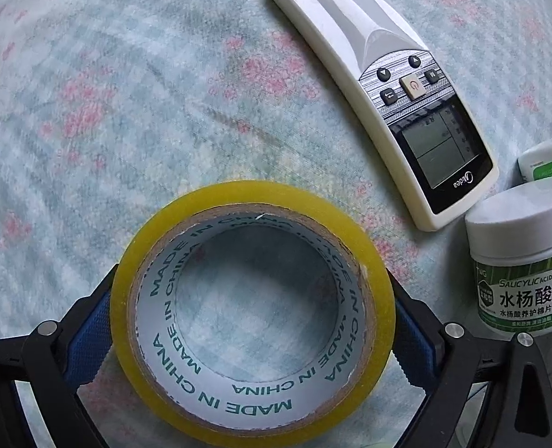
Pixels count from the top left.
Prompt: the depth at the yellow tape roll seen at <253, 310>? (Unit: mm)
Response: Somewhere near 121 millimetres.

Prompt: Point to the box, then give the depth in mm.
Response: This photo doesn't show any box.

